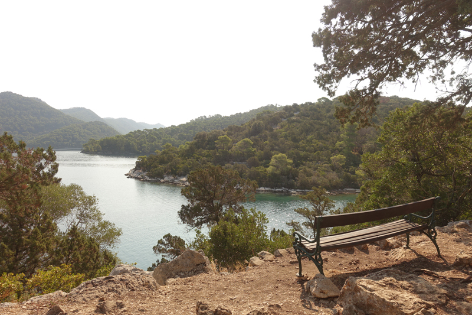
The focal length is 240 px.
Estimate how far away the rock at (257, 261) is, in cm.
445.5
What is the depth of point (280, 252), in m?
4.562
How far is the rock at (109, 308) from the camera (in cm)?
258.4
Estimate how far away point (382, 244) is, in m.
4.480
